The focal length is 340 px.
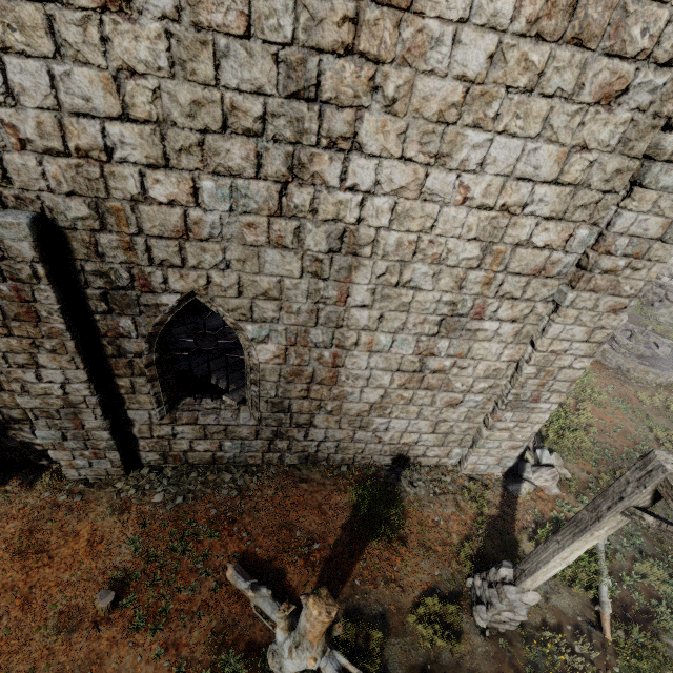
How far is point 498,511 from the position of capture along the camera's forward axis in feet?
26.5

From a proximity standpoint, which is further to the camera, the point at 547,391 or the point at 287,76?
the point at 547,391

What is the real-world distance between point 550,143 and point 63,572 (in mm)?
10678

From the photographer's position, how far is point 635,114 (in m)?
4.36

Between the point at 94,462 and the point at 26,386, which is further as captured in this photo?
the point at 94,462

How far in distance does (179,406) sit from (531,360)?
7382 millimetres

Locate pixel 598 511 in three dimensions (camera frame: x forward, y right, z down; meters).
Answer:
(4.41, 3.44, 2.30)

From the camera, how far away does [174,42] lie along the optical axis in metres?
3.61

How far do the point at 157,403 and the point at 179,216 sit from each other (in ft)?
13.4

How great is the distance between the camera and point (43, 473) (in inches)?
296

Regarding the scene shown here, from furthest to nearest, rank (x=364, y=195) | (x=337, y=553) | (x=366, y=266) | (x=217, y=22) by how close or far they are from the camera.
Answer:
(x=337, y=553) → (x=366, y=266) → (x=364, y=195) → (x=217, y=22)

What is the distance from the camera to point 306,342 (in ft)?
20.6

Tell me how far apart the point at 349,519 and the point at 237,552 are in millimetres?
2436

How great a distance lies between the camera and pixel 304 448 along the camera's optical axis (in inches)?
324

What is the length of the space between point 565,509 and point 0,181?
12.3 m

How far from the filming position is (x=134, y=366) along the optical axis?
629 centimetres

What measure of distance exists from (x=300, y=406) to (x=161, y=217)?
4445 mm

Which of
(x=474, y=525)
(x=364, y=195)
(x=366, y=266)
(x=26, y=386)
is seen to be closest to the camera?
(x=364, y=195)

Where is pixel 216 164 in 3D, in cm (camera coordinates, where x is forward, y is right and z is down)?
(437, -156, -223)

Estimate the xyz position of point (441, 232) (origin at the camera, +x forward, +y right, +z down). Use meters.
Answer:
(5.18, 1.61, -1.60)

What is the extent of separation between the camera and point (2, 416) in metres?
6.73

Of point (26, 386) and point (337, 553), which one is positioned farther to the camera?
point (337, 553)

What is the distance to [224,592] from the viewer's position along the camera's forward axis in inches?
246
